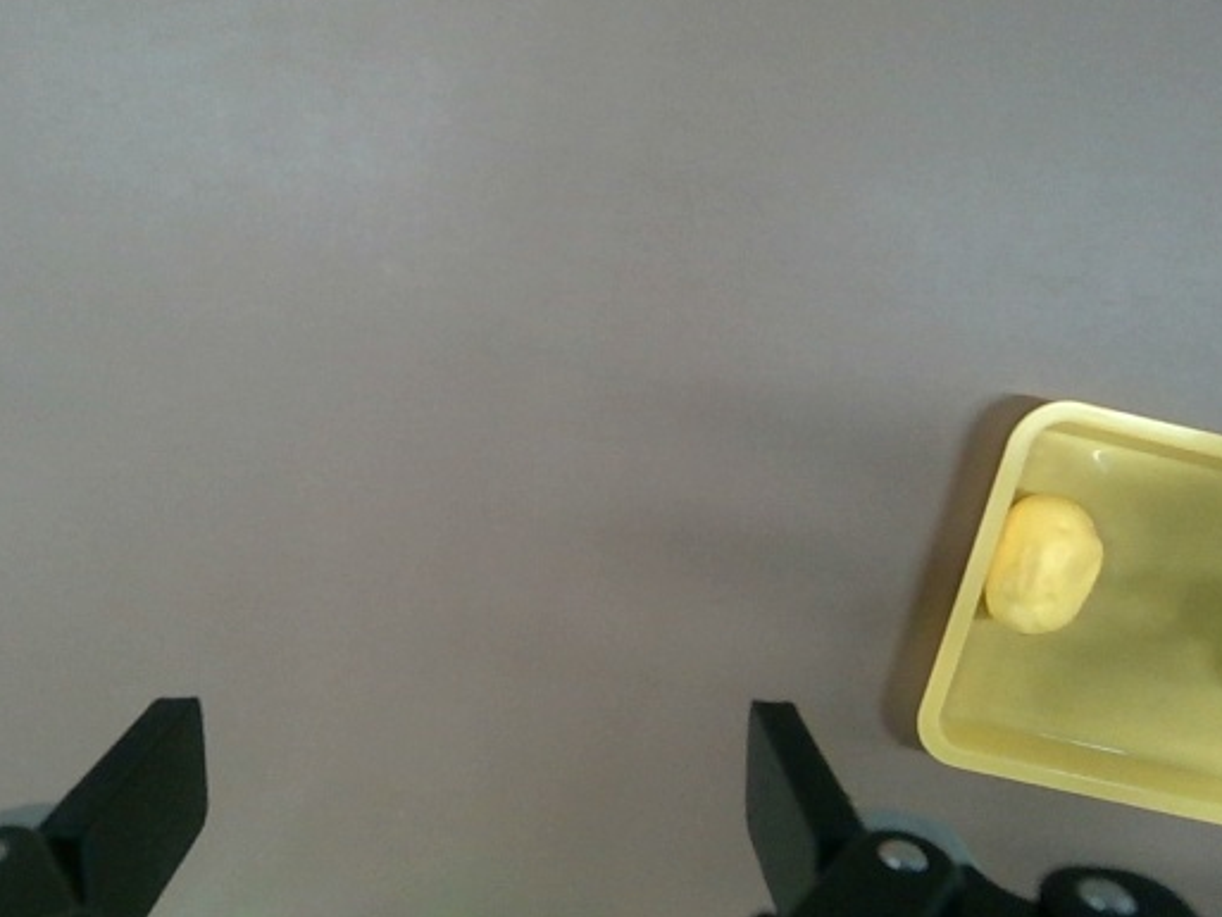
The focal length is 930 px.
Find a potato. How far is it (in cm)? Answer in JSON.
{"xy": [1046, 563], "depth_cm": 58.8}
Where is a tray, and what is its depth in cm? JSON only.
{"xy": [958, 665], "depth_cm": 64.2}
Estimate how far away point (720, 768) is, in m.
0.658
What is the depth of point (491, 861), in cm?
67.5
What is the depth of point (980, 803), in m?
0.658
